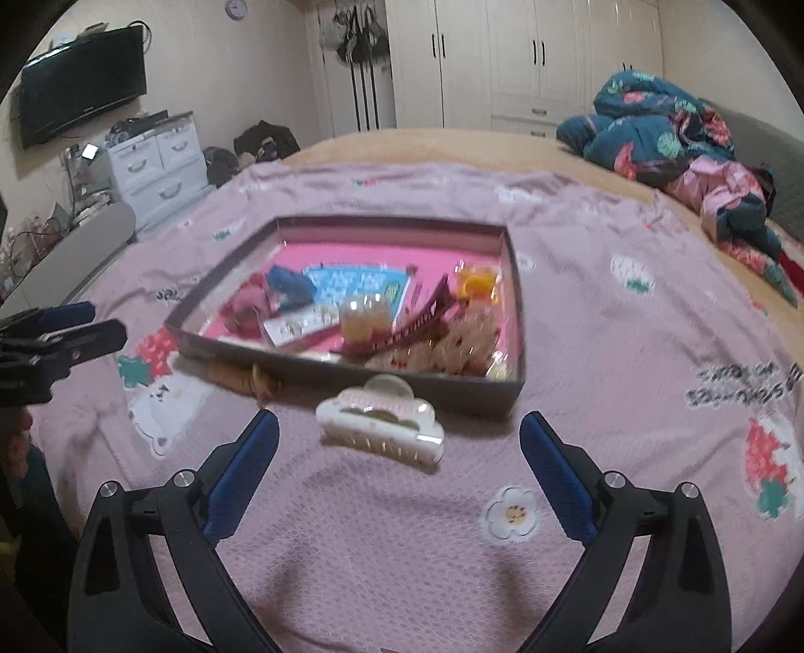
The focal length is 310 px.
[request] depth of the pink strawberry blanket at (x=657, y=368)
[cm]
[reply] The depth is 19.5 centimeters.
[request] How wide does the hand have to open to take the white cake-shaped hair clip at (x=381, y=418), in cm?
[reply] 4.8 centimeters, roughly.
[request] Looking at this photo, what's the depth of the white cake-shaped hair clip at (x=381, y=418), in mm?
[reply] Somewhere near 173 millimeters.
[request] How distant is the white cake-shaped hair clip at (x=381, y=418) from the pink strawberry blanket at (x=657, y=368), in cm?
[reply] Around 23.4 centimeters, point to point.
